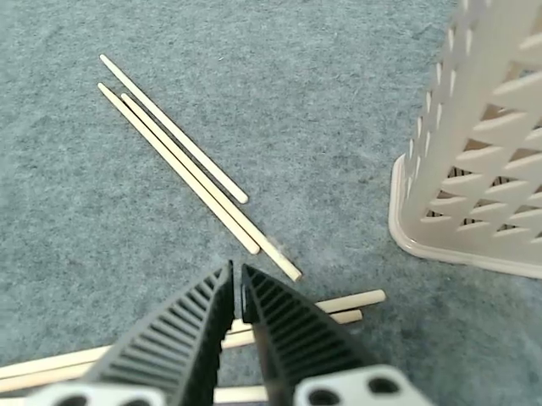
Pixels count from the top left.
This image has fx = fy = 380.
- front-most of pixel (423, 135), pixel (498, 152): pixel (498, 152)
- far object pixel (306, 353) vs pixel (404, 308): pixel (404, 308)
- depth offset pixel (363, 26) relative to pixel (261, 232): 9.9 centimetres
- pixel (189, 153) observed depth: 23.4 centimetres
- distance from pixel (423, 135) to pixel (261, 232): 9.1 centimetres
